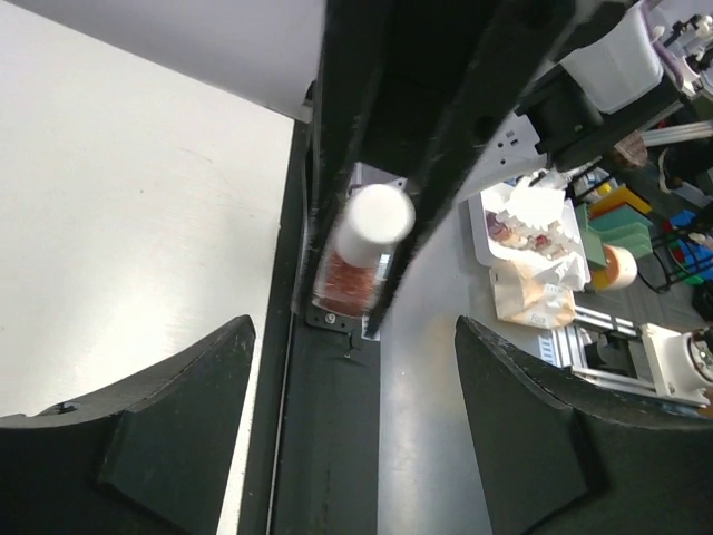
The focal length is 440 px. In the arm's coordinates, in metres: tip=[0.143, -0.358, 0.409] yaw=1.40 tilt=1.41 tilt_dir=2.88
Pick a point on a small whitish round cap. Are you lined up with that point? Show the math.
Small whitish round cap: pixel (377, 220)
Where the gripper would land if lowered vertically: (175, 448)
Error right in the picture ~ -0.014 m (measured parallel to the ground, though from here the point appears right of the landing spot)
Error up in the picture ~ 0.015 m
Picture right, in the arm's axes = (cos(yaw), sin(yaw)) = (cos(1.40), sin(1.40)) = (0.170, 0.985)
Picture up, in the arm's axes = (-sin(yaw), cos(yaw)) = (-0.985, 0.170)
Move = error right * picture right + error up * picture up = -0.014 * (0.170, 0.985) + 0.015 * (-0.985, 0.170) = (-0.017, -0.011) m
Target = tip + move = (0.143, -0.358) + (-0.017, -0.011) = (0.126, -0.369) m
Distance to move = sqrt((-0.017)**2 + (-0.011)**2) = 0.02025 m
Lined up (within 0.02 m)? 0.02025 >= 0.02, so no
